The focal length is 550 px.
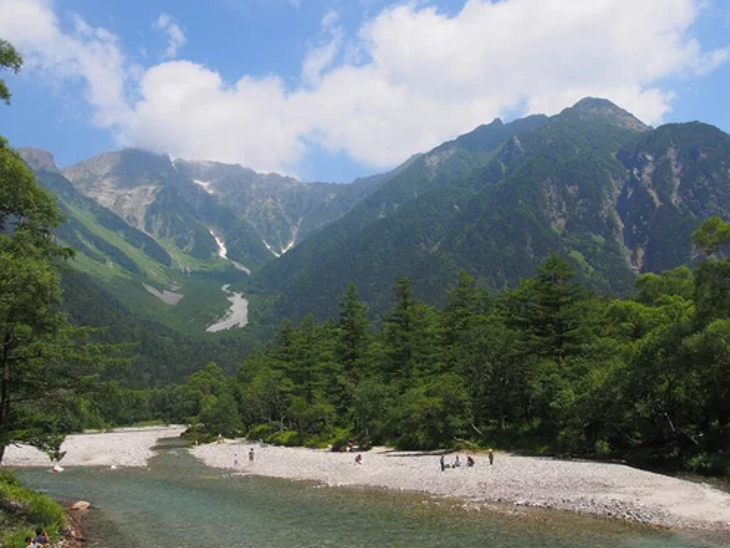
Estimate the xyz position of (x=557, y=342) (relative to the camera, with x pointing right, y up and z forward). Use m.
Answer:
(19.69, -7.03, 54.95)

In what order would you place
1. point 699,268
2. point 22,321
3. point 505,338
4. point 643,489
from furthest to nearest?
point 505,338 → point 699,268 → point 643,489 → point 22,321

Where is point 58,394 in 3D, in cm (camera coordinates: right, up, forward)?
(-1165, -458, 2111)

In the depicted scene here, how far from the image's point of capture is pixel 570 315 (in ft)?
179

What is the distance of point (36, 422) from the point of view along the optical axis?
68.3 ft

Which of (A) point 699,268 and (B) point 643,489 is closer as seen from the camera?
(B) point 643,489

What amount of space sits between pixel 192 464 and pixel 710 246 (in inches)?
1952

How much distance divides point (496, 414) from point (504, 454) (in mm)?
8507

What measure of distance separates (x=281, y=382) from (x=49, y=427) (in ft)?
195

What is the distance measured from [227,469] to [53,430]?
31798 millimetres

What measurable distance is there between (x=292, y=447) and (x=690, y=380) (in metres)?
47.4

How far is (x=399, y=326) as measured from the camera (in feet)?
250

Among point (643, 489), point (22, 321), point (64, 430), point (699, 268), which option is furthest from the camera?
point (699, 268)

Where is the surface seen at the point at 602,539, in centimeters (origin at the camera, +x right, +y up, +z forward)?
(947, -1058, 2108)

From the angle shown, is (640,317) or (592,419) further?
(640,317)

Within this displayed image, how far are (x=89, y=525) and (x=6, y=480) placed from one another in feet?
15.9

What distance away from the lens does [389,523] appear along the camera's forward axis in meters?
25.7

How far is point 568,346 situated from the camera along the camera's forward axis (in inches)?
2117

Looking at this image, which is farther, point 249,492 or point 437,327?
point 437,327

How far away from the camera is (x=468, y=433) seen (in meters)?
51.9

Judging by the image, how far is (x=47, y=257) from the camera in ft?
76.7

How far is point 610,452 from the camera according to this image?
42182 mm

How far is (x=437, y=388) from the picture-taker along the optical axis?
52.5 meters
